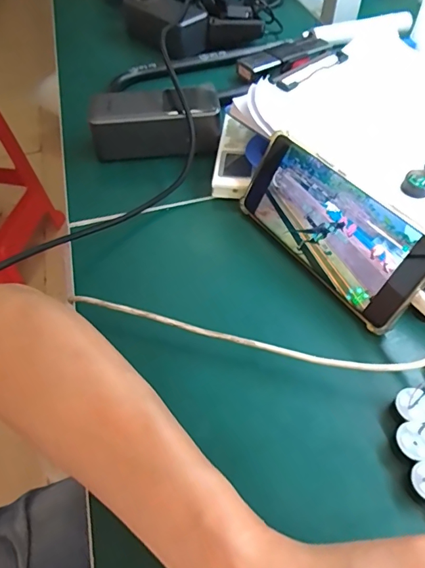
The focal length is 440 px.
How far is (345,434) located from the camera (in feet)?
0.947

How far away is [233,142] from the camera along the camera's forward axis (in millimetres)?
436

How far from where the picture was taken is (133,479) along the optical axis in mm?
218

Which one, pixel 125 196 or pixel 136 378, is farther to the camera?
pixel 125 196

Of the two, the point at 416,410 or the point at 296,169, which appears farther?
the point at 296,169

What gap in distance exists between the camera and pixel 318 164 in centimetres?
33.7

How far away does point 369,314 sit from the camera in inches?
12.71

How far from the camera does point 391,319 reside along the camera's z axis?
312mm

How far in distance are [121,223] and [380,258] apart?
0.705ft

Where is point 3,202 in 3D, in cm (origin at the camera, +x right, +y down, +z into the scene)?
(-68.7, -26.7, 140.4)

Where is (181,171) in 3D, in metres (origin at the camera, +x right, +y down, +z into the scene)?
(-0.030, -0.108, 0.413)

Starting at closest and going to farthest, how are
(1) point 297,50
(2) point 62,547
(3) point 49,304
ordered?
1. (3) point 49,304
2. (2) point 62,547
3. (1) point 297,50

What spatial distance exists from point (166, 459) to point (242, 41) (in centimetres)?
55.8

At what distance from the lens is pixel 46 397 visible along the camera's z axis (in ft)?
0.778

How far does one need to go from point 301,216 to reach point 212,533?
23.9cm

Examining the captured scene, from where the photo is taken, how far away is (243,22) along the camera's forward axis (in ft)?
1.844

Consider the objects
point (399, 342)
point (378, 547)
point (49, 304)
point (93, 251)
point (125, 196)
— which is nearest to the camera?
point (378, 547)

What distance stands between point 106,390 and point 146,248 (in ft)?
0.573

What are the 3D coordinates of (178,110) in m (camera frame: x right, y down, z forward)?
(-0.033, -0.172, 0.425)

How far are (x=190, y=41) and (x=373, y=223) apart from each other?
1.311 ft

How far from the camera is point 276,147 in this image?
365 mm

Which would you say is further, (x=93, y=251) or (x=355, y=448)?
(x=93, y=251)

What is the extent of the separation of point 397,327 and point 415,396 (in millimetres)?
58
